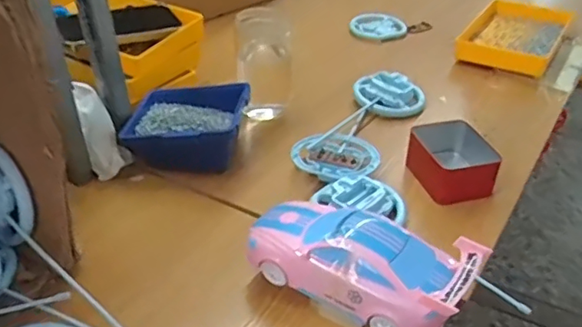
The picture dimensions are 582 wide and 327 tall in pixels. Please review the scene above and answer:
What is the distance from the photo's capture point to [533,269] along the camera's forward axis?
145.1 centimetres

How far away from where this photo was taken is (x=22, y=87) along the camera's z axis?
0.463m

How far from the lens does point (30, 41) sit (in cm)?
43.8

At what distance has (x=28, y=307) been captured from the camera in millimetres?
497

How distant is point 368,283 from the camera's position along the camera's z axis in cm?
44.2

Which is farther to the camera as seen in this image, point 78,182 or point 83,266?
point 78,182

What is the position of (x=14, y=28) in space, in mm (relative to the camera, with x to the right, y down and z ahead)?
(-205, -99, 427)

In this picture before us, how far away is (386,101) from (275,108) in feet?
0.518

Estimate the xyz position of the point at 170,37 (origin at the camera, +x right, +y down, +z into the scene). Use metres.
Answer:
(-0.165, -0.171, 0.780)

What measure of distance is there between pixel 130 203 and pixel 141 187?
2.8 cm

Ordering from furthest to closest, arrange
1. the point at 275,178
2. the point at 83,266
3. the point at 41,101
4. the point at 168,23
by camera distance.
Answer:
the point at 168,23 → the point at 275,178 → the point at 83,266 → the point at 41,101

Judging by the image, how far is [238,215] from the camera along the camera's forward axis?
2.024ft

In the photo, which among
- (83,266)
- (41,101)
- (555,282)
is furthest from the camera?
(555,282)

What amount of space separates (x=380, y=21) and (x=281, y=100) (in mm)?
296

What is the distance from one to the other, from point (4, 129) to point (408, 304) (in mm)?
384

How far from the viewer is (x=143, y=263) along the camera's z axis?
1.945 feet

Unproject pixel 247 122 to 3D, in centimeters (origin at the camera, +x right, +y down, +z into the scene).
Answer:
(-6.1, -5.7, 79.5)

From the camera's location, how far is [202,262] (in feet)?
1.929

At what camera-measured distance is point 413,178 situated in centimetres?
66.4

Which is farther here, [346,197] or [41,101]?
[346,197]

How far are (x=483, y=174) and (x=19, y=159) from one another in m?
0.469

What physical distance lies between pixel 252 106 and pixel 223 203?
19.8cm
